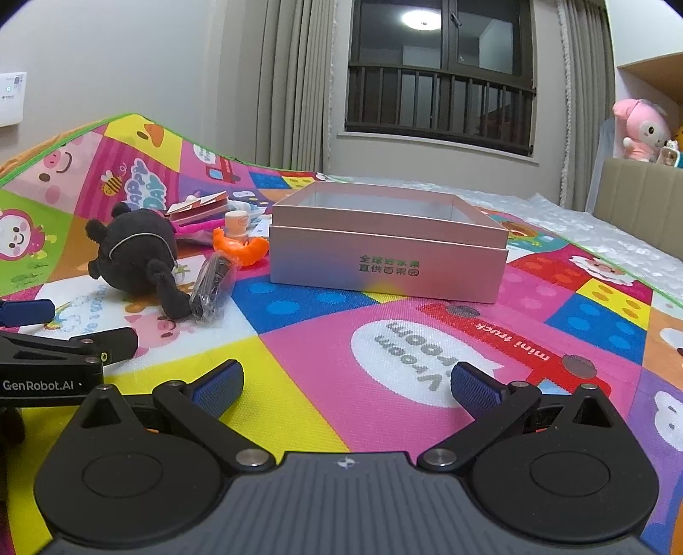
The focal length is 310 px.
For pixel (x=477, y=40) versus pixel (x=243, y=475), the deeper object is pixel (x=477, y=40).
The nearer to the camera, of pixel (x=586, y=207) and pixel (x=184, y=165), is pixel (x=184, y=165).
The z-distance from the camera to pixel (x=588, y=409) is 6.8cm.
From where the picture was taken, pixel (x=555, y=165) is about 183.3cm away.
